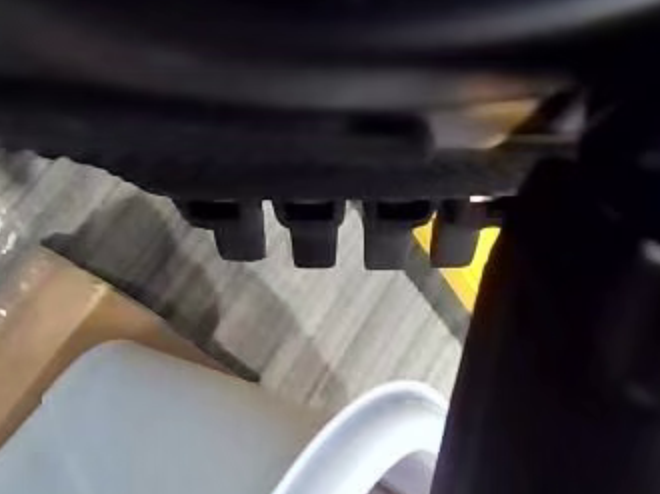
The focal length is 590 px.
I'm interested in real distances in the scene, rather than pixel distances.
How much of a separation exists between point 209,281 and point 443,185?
76.0 centimetres

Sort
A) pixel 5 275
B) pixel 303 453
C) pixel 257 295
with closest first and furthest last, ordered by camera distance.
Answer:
pixel 303 453
pixel 5 275
pixel 257 295

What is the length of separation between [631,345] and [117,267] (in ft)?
2.431

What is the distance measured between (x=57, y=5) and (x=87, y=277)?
0.534 meters

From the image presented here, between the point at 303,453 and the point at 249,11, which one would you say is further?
the point at 303,453

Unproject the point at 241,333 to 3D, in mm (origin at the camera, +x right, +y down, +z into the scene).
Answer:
(-126, 128, 860)

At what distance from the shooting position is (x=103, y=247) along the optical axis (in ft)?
2.352

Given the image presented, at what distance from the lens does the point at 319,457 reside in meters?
0.237

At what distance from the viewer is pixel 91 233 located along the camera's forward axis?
2.314 ft

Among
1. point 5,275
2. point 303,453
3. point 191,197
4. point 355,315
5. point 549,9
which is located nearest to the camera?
point 549,9

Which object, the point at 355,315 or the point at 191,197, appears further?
the point at 355,315

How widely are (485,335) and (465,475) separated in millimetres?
12

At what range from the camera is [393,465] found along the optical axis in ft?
0.834

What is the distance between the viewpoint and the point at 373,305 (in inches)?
40.29

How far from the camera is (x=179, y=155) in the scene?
64 millimetres

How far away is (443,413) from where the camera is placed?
289 mm

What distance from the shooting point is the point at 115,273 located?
0.730 metres

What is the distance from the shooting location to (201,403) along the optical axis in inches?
13.75

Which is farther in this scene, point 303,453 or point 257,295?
point 257,295

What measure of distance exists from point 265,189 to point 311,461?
0.595ft

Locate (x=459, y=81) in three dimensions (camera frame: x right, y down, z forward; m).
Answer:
(0.010, -0.013, 0.049)

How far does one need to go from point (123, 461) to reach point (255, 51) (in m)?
0.346

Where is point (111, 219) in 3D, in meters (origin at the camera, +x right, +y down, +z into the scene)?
(-0.251, -0.027, 0.718)
